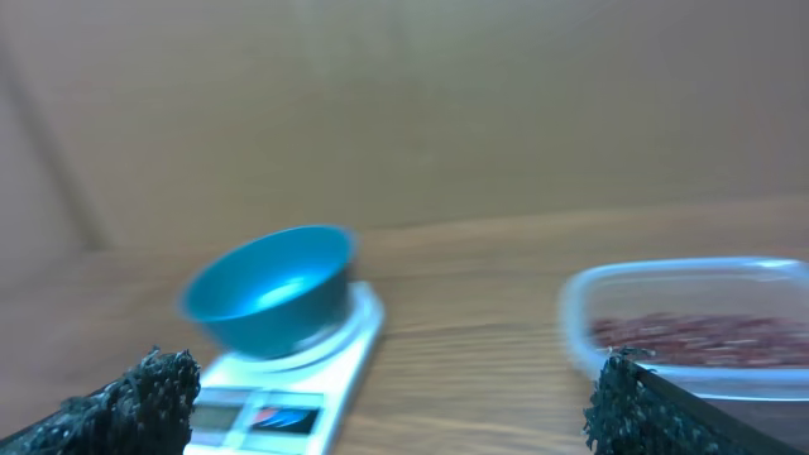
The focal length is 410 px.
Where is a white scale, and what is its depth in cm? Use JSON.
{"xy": [271, 403], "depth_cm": 34.5}
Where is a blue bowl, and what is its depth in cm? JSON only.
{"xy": [285, 276], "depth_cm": 47.1}
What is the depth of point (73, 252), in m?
0.92
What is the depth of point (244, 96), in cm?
66.0
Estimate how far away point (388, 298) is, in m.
0.49
